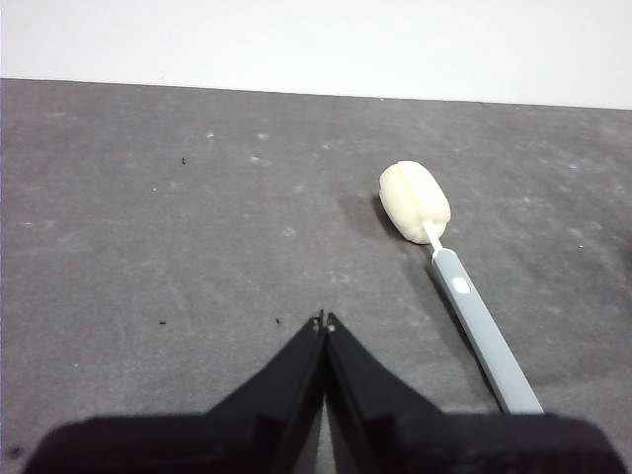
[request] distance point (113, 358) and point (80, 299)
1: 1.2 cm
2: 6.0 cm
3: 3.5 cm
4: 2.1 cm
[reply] 2
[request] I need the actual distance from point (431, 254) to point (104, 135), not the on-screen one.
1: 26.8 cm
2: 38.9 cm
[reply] 2
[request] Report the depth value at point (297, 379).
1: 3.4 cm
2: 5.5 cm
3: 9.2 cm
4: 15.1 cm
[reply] 3
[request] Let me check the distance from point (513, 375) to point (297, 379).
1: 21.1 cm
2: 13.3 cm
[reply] 1
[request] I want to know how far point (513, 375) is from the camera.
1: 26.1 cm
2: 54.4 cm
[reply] 1
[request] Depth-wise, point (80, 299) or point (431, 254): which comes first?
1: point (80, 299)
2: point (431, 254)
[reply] 1
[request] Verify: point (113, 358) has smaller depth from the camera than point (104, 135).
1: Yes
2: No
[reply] 1
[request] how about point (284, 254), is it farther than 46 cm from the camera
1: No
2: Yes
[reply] 1
